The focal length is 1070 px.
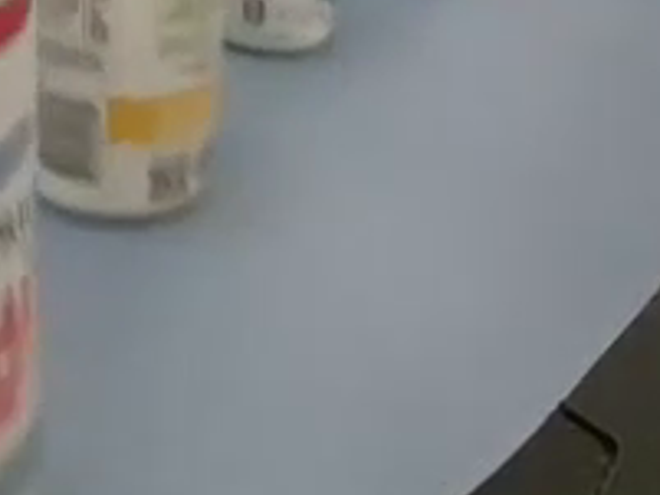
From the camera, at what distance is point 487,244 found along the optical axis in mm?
415

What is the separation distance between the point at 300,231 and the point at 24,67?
210 millimetres

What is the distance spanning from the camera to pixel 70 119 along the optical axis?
1.226 feet

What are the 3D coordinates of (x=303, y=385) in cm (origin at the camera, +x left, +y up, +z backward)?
(0.6, -4.3, -35.7)

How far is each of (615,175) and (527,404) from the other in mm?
146

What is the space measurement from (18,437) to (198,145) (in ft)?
0.51

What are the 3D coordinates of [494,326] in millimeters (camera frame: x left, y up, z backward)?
(-58, -28, -381)

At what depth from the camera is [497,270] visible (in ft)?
1.32

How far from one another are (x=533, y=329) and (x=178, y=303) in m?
0.12

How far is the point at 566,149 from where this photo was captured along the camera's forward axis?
47.2cm

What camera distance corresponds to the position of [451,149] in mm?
464

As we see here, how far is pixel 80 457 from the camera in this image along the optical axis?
32.5 centimetres

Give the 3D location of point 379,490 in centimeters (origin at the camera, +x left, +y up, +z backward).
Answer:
(-1.6, -7.0, -32.4)

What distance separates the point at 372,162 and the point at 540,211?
0.07m

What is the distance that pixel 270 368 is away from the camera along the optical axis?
1.185 ft

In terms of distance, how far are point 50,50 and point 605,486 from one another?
32.3 cm

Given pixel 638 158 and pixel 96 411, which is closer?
pixel 96 411

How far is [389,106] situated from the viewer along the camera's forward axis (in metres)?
0.49

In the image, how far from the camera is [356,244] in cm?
41.1

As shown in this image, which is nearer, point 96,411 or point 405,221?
point 96,411
